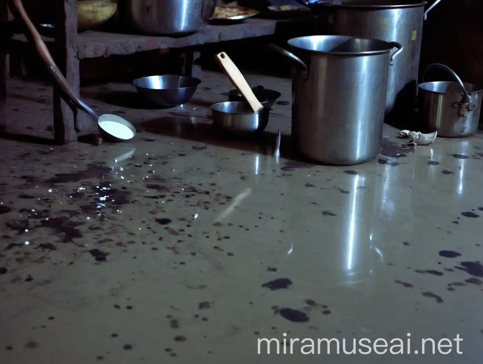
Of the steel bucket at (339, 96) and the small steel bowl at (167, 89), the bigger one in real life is the steel bucket.
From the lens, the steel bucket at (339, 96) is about 2.31 m away.
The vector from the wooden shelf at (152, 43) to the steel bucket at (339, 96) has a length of 0.66 m.
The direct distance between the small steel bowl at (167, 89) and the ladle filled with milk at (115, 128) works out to 0.33 m.
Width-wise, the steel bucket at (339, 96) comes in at 0.24 m.
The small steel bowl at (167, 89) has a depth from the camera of 2.82 m.
